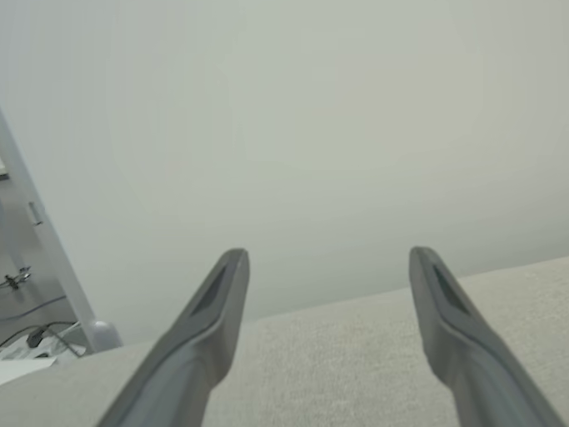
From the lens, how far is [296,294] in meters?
0.646

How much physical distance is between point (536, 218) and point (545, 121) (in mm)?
151

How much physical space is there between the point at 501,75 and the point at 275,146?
1.014ft

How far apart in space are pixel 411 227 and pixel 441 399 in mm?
362

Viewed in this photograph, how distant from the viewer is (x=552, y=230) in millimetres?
609

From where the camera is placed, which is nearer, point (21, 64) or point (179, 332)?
point (179, 332)

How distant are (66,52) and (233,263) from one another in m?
0.514

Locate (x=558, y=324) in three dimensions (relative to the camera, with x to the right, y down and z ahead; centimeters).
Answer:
(22.7, 9.2, 31.5)

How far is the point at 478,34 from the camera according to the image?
1.632 ft

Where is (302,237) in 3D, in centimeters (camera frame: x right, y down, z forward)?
(2.8, 3.6, 60.8)

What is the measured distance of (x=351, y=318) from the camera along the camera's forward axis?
37.8 cm

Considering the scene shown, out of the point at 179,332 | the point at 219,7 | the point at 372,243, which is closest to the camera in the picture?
the point at 179,332

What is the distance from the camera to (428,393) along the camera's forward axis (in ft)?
0.899

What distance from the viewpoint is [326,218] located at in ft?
1.955

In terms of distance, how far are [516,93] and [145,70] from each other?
0.477 m

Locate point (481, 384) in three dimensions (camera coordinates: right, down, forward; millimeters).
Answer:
(33, 29, 65)

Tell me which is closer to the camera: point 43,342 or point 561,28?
point 561,28

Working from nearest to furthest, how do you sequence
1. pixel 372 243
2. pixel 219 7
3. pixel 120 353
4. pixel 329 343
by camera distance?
pixel 329 343, pixel 120 353, pixel 219 7, pixel 372 243

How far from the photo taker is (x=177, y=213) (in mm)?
590

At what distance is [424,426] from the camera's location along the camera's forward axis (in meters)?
0.251

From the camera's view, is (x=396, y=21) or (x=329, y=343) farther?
(x=396, y=21)

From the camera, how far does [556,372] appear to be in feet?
0.879
